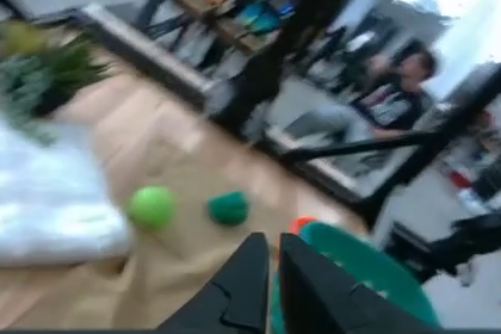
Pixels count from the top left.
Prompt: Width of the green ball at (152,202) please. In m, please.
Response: I'd put it at 0.050 m.

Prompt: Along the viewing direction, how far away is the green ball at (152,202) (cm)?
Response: Roughly 43.0 cm from the viewpoint.

